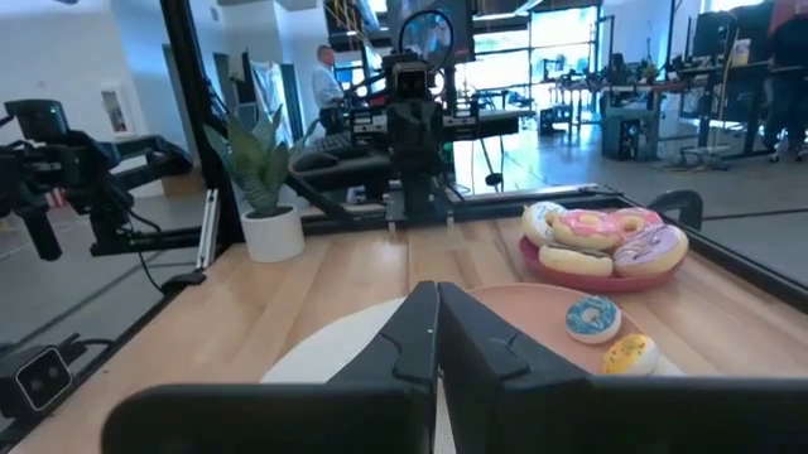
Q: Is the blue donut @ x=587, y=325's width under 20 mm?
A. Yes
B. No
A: B. No
